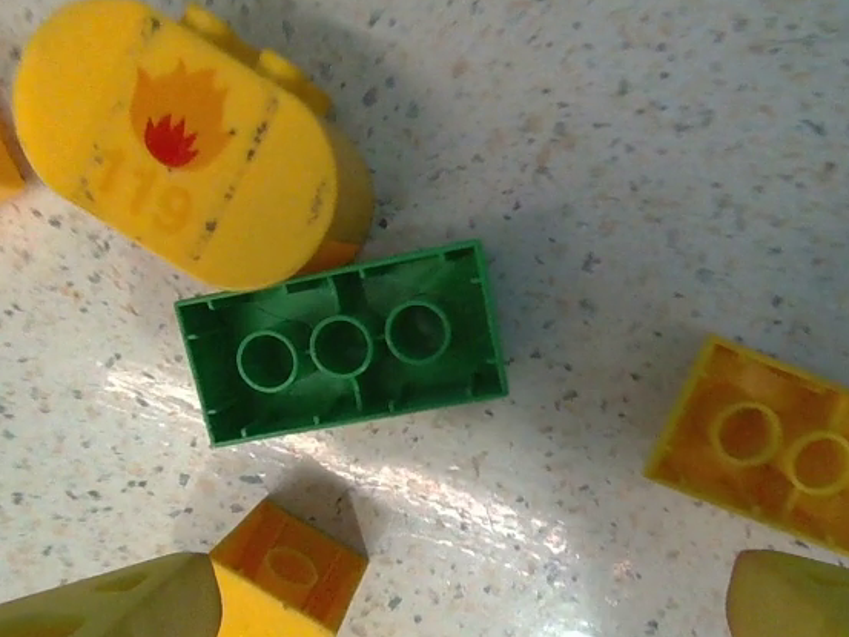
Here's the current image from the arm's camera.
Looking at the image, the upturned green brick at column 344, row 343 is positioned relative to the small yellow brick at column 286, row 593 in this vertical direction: up.
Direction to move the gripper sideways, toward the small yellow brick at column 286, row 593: left.
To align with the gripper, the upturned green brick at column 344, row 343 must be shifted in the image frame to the right.
